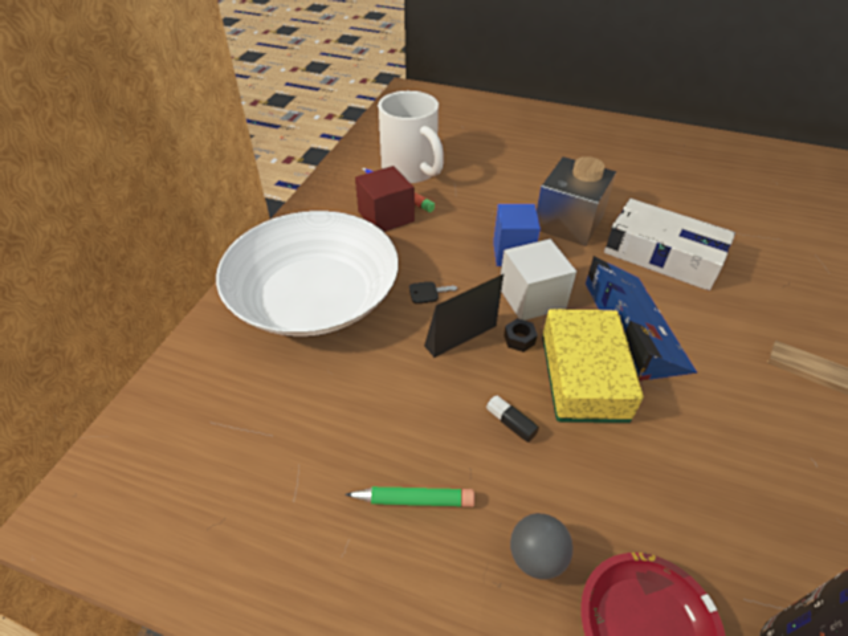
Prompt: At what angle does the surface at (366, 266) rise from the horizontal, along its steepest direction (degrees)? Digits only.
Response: 41

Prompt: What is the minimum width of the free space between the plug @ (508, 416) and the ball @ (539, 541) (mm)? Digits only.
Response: 66

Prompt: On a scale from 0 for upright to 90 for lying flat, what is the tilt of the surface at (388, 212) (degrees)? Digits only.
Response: 0

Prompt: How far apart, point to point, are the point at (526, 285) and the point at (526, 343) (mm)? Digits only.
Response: 51

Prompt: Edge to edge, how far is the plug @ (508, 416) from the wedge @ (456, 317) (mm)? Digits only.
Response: 67

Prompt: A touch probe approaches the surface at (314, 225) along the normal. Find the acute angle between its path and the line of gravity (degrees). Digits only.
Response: 53

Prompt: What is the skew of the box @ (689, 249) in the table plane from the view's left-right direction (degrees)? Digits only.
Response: 32

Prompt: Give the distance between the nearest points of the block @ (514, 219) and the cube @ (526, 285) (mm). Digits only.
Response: 15

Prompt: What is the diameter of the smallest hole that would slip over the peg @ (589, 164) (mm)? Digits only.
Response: 30

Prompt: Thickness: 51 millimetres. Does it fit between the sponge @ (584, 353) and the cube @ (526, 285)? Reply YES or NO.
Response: NO.

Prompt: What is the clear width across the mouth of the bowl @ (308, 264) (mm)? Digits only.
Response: 160

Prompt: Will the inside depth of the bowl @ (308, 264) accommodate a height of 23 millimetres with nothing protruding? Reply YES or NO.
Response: YES.

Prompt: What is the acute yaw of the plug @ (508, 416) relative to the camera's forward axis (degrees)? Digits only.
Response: 45

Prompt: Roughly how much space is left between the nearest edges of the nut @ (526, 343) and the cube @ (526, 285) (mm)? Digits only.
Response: 11

